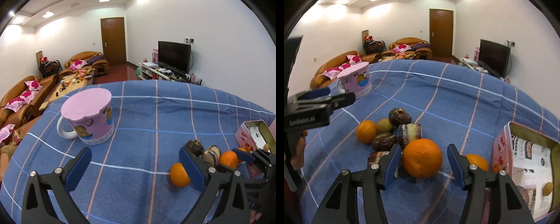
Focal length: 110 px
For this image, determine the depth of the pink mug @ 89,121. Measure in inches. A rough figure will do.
It's roughly 6 in from the lens.

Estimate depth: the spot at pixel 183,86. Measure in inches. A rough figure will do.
Close to 10 in.

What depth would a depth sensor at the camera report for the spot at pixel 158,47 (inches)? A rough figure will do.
Roughly 64 in from the viewpoint.

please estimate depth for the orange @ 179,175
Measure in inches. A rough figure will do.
About 5 in.

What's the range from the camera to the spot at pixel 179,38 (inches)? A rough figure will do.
The depth is 50 in.

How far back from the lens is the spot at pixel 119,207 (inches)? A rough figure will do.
The spot at pixel 119,207 sits about 4 in away.

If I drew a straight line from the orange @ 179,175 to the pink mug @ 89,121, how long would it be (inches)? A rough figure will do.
The distance is about 6 in.

